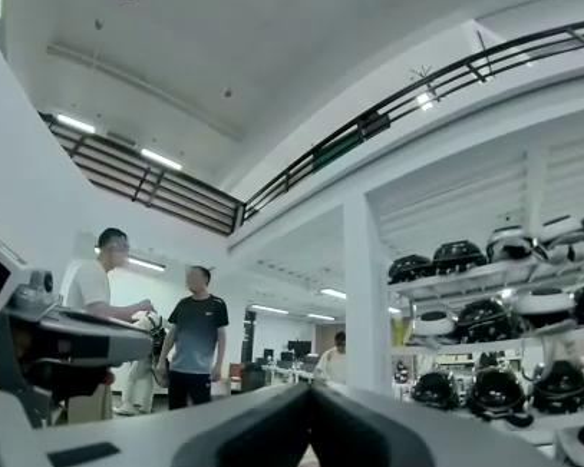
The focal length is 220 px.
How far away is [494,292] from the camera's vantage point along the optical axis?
1194 mm

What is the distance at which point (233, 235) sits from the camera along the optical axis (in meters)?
3.367

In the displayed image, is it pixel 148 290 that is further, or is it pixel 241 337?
pixel 241 337

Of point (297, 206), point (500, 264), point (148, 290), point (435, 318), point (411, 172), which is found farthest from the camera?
point (148, 290)

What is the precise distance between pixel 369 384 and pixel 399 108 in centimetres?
259.5

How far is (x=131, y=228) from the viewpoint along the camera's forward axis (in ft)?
9.097

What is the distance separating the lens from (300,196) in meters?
2.273

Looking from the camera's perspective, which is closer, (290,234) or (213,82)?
(290,234)

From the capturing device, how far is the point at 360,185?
176.5 cm

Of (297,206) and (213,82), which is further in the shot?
(213,82)

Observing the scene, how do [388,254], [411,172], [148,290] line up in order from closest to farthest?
1. [411,172]
2. [388,254]
3. [148,290]

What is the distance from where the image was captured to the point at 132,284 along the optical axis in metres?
3.406

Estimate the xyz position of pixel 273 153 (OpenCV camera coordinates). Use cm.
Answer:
(-41.0, -171.8, 466.4)

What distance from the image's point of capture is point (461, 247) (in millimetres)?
1047

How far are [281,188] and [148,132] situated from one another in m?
4.275

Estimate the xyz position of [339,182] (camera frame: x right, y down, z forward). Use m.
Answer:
(0.432, -0.480, 1.992)

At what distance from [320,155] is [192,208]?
2.153 meters

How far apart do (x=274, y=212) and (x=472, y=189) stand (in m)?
2.141

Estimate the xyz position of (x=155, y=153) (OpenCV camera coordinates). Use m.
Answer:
(-3.743, -2.290, 5.538)

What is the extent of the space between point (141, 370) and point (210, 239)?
2.190m

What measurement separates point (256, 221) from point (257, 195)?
1.099 meters

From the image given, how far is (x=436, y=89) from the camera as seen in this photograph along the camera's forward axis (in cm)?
181.9

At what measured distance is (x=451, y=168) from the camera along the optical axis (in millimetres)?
1330
